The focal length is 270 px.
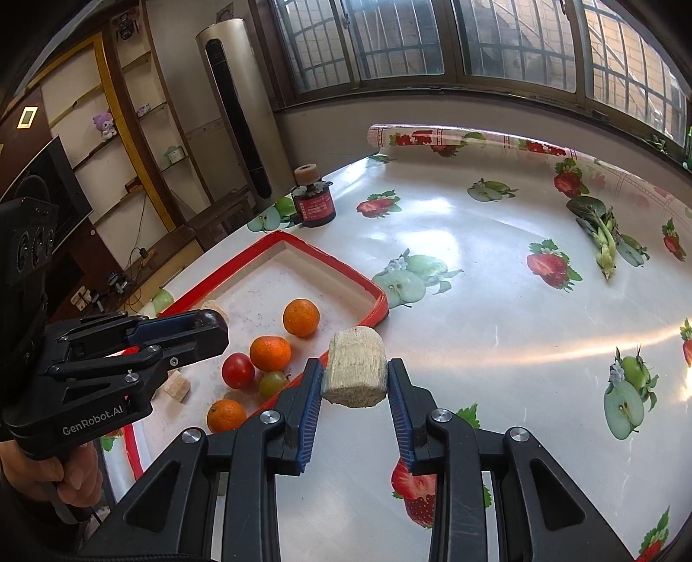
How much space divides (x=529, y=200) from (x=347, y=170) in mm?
351

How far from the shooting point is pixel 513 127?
2.729 feet

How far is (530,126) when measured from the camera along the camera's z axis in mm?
770

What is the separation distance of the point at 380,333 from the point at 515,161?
43.1cm

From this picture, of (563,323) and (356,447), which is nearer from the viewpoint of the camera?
(356,447)

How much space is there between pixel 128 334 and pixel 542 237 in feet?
1.43

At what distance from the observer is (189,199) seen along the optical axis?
1.68 meters

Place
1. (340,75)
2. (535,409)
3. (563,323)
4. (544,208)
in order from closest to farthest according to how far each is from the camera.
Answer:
(535,409)
(563,323)
(544,208)
(340,75)

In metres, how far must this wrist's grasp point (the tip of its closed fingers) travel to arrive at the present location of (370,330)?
0.02

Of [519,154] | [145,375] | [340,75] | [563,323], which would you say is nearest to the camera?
[145,375]

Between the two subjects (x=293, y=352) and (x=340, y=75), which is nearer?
(x=293, y=352)

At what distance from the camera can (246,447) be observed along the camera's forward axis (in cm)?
6.1

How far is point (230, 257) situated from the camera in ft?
1.21

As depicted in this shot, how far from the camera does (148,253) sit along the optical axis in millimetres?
1499

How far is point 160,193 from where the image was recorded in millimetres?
1455

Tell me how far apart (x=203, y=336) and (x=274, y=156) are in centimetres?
195.9

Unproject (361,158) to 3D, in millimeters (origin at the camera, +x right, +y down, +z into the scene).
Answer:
(58, -900, 1553)

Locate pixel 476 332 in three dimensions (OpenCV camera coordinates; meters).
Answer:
(0.110, 0.031, 0.217)

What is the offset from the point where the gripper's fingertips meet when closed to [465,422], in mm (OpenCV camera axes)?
(34, 2, -58)

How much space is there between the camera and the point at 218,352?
145 millimetres

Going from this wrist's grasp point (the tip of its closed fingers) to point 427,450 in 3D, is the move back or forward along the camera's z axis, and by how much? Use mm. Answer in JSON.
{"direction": "back", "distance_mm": 63}

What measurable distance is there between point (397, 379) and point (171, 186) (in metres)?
2.14

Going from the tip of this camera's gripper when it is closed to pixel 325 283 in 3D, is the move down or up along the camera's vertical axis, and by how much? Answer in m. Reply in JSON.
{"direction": "up", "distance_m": 0.052}

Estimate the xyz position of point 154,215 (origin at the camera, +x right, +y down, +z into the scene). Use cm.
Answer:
(-151.0, -62.4, 154.5)

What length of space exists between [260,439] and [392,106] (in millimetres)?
1540

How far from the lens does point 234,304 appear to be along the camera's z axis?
306mm

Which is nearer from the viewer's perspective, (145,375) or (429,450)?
(429,450)
